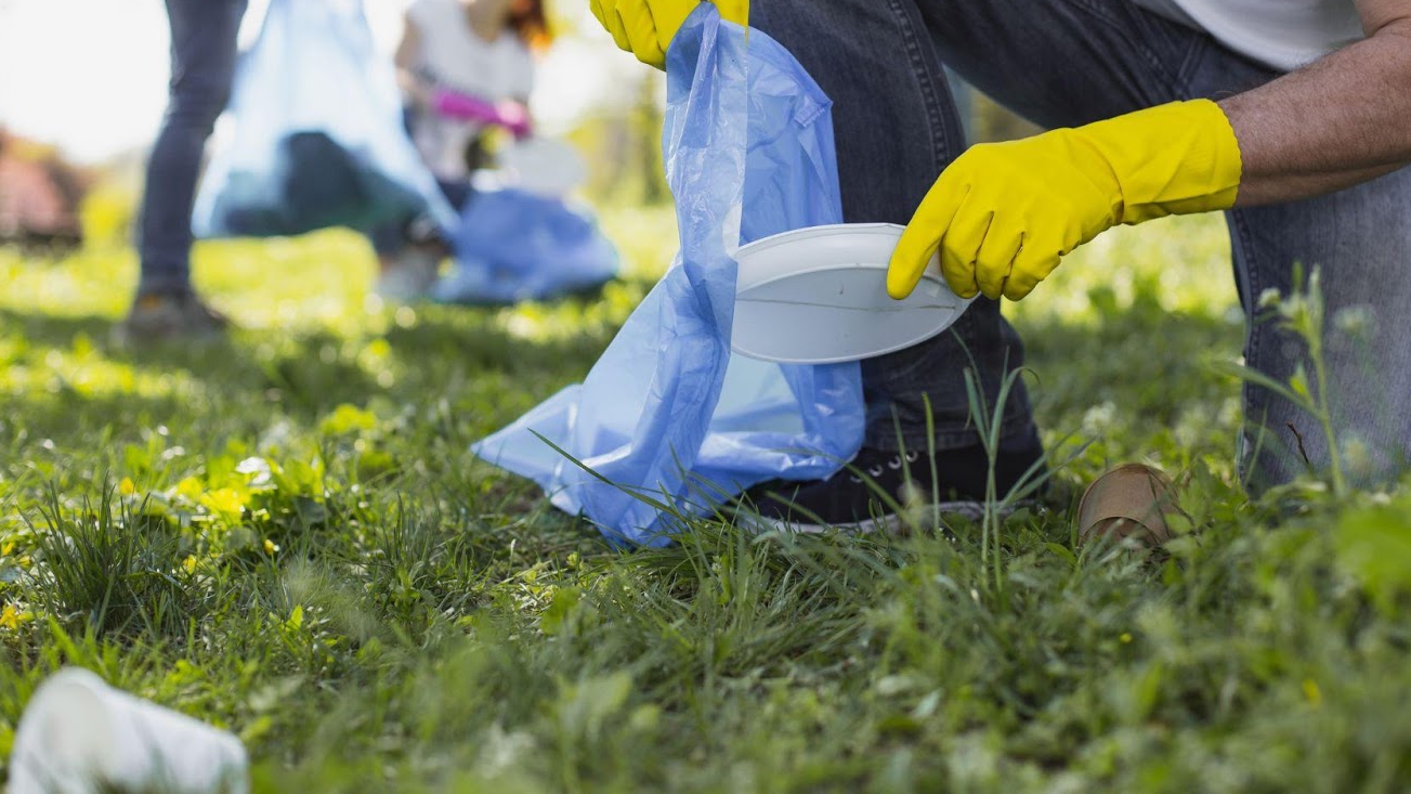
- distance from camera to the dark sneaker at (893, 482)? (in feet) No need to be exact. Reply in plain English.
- It's 5 feet away.
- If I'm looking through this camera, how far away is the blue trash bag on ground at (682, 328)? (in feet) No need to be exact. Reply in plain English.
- Looks like 4 feet.
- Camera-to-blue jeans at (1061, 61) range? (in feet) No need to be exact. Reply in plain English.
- That's 5 feet.
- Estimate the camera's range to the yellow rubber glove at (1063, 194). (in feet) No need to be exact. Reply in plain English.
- 4 feet from the camera.
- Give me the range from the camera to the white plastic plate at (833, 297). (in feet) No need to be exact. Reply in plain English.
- The white plastic plate at (833, 297) sits about 5 feet away.
